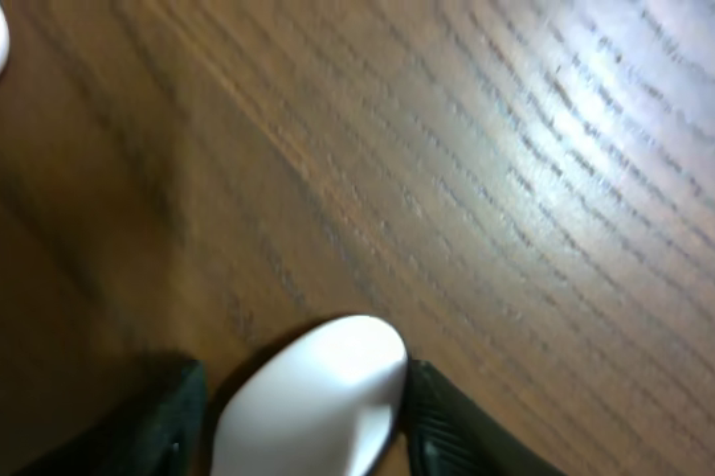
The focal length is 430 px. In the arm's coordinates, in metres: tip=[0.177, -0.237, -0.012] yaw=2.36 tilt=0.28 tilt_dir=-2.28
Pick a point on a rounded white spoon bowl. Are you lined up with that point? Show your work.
Rounded white spoon bowl: at (319, 370)
Going straight down, the gripper lands at: (301, 393)
Gap right in the image ≈ 0.004 m
Gap up in the image ≈ 0.006 m
Image right, in the arm's axes = (cos(yaw), sin(yaw)) = (cos(2.36), sin(2.36)) = (-0.710, 0.704)
Image up, in the arm's axes = (-sin(yaw), cos(yaw)) = (-0.704, -0.710)
Move = gap right * image right + gap up * image up = 0.004 * (-0.710, 0.704) + 0.006 * (-0.704, -0.710) = (-0.007, -0.001) m
Goal = tip + move = (0.177, -0.237) + (-0.007, -0.001) = (0.170, -0.238) m
Distance to move = sqrt((-0.007)^2 + (-0.001)^2) = 0.007 m
Lined up (within 0.02 m)? 0.007 < 0.02, so yes
